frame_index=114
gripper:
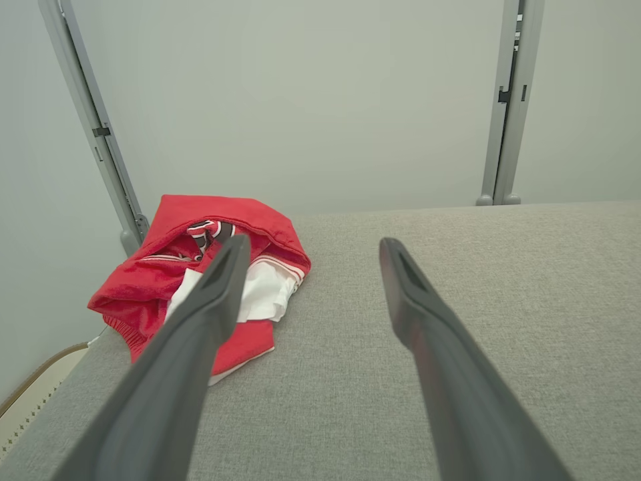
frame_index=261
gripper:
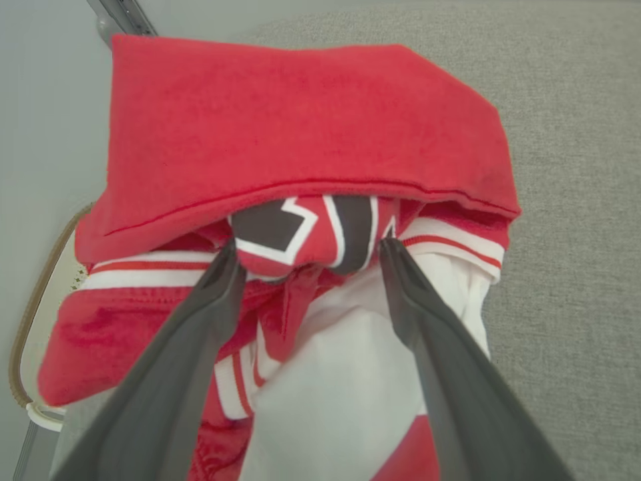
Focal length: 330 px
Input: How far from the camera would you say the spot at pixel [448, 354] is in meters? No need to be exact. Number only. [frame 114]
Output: 0.07
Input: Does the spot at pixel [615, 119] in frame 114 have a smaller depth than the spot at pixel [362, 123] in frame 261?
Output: no
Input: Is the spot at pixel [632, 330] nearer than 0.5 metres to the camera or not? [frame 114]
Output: yes
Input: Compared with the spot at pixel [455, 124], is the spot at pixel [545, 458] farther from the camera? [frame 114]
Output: no
